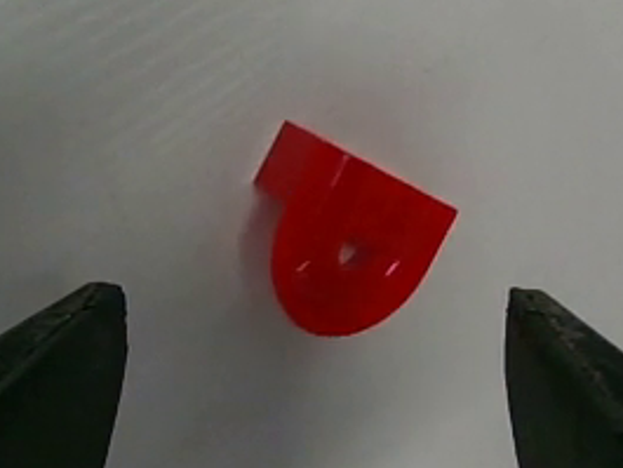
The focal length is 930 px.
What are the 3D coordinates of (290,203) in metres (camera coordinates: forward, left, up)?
(0.193, 0.004, 0.006)

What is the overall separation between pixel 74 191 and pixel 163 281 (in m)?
0.028

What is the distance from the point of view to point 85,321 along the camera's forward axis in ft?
0.422

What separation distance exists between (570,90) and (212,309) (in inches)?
4.21

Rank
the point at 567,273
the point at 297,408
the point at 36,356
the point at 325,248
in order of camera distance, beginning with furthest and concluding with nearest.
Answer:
the point at 567,273, the point at 297,408, the point at 325,248, the point at 36,356

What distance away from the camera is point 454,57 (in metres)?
0.217

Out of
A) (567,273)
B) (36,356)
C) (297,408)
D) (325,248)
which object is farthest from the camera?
(567,273)

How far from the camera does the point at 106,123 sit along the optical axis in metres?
0.186

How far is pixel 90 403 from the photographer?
0.435 feet

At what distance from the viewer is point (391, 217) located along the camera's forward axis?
7.98 inches

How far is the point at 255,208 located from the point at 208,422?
52mm

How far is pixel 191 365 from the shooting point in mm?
212

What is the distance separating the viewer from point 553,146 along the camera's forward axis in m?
0.238

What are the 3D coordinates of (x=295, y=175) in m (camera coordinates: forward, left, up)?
(0.195, 0.003, 0.012)

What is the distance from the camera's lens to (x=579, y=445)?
3.95 inches

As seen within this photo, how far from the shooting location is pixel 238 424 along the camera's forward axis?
222 millimetres

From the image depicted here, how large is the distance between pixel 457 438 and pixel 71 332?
157mm

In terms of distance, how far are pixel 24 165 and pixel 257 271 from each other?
5.7 centimetres

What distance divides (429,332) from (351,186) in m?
0.060

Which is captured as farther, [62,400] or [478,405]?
[478,405]

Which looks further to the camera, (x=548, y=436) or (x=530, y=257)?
(x=530, y=257)

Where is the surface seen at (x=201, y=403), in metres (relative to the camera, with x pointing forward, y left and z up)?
(0.216, 0.025, -0.039)

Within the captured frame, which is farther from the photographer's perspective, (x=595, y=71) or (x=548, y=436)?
(x=595, y=71)
